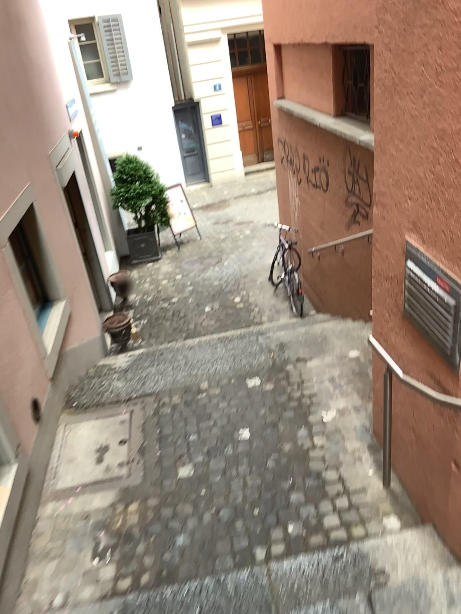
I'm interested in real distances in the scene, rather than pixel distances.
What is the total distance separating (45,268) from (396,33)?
3371 mm

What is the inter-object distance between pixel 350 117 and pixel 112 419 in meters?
3.33

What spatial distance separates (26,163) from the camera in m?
4.37

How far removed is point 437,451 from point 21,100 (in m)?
4.27

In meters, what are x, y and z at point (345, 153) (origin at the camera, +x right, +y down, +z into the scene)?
(1.05, -1.33, 4.66)

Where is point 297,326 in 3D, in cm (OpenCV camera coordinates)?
(65, 25, 493)

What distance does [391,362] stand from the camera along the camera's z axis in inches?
98.6

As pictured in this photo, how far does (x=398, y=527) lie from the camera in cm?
260

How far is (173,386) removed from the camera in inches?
164

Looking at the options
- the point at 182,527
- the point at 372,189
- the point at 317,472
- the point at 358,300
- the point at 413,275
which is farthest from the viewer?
the point at 358,300

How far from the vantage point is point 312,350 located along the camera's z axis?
4391 mm

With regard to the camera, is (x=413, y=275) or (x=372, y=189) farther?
(x=372, y=189)

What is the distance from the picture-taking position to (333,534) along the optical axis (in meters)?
2.64

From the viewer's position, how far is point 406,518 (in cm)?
266

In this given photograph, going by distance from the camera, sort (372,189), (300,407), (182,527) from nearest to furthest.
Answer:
(372,189)
(182,527)
(300,407)

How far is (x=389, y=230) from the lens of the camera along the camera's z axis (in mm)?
2449

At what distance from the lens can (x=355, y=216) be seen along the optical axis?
15.9ft

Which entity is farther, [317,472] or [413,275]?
[317,472]

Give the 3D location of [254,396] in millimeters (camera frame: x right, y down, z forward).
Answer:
(191, 725, 3906)

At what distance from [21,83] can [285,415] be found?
375cm

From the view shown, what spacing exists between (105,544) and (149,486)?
45 centimetres

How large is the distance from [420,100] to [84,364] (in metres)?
3.75

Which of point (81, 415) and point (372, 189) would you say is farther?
point (81, 415)
